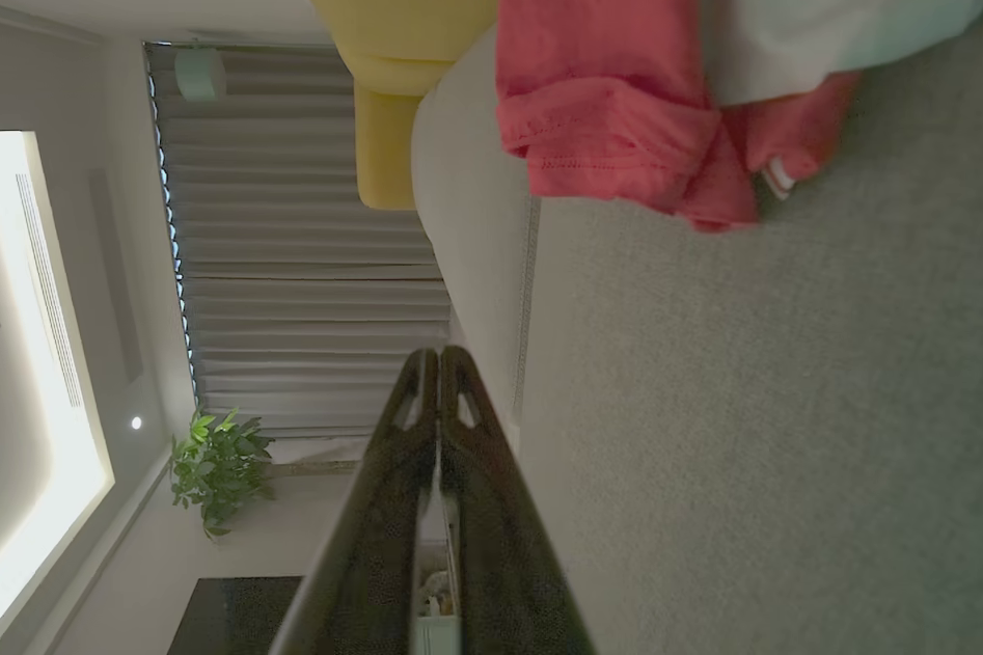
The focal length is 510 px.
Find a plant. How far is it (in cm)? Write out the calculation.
Position in the image: (219, 456)
Opposite edges: (171, 474), (263, 473)
Span in pixels = √((263 - 171)² + (474 - 473)²) = 92 px
Actual span ≈ 59.2 cm
Depth = focal length × actual span / span in pixels = 510 × 59.2 / 92 = 328.2 cm
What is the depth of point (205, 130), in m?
3.39
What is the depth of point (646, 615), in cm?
21.2
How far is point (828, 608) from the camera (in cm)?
13.0
